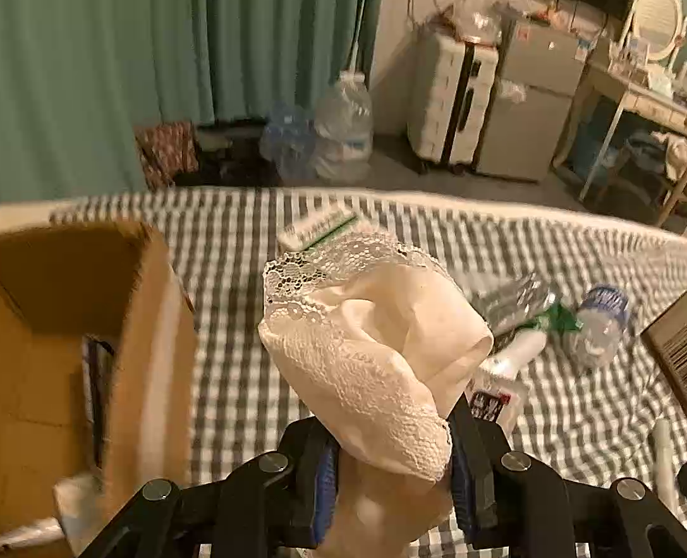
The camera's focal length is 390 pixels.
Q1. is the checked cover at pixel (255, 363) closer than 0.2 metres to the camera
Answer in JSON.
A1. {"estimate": false}

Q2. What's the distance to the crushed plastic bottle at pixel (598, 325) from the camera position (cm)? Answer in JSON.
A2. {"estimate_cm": 31.9}

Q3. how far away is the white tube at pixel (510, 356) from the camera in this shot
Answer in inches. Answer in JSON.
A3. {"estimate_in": 12.5}

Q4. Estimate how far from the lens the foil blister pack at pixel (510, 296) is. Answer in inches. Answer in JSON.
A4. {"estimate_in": 13.8}

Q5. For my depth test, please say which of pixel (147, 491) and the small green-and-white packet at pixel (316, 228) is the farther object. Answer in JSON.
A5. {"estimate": "small green-and-white packet at pixel (316, 228)"}

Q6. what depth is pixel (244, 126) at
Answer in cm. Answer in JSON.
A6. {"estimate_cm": 186.9}

